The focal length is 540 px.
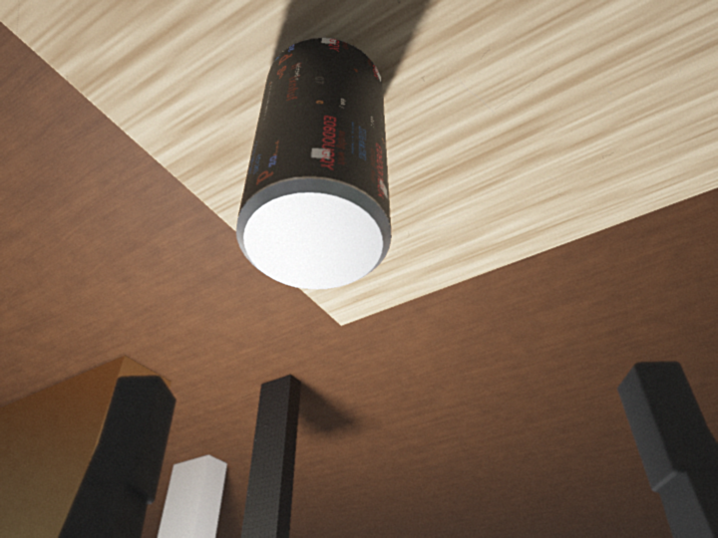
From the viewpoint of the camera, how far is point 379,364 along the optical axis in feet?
6.474

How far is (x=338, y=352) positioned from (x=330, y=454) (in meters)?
0.911

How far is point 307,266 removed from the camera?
0.784ft

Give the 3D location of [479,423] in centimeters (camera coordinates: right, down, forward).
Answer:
(52.0, 67.1, 234.7)

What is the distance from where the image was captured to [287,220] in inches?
8.58

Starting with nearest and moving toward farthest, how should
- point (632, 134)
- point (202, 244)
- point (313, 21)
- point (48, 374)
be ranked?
1. point (313, 21)
2. point (632, 134)
3. point (202, 244)
4. point (48, 374)

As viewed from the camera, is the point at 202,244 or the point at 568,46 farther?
the point at 202,244

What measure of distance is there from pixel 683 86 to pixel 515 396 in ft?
6.551

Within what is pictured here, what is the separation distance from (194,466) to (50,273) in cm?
137.5

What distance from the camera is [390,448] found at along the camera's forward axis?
100.22 inches

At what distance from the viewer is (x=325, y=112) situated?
9.32 inches

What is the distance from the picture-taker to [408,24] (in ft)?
0.921

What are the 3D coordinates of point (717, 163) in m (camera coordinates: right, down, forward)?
(0.231, -0.068, 0.349)

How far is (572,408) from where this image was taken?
2243 mm

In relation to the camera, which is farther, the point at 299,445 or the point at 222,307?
the point at 299,445

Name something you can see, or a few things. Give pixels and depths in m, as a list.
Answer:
- can (318, 168): 0.211 m

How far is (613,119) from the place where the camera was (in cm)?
32.4

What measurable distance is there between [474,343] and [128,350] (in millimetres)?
1207
